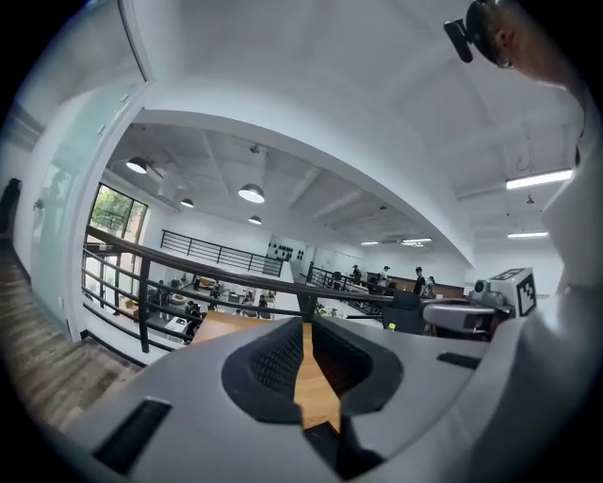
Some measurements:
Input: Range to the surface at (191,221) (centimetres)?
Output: 538.0 cm.
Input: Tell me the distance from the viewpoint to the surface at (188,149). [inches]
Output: 115.7 in.
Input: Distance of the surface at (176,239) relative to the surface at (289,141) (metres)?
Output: 6.745 m.
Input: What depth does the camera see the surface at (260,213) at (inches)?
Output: 237.5 in.
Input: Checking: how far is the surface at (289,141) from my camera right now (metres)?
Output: 1.092 m.
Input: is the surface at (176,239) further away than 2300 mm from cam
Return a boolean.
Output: True
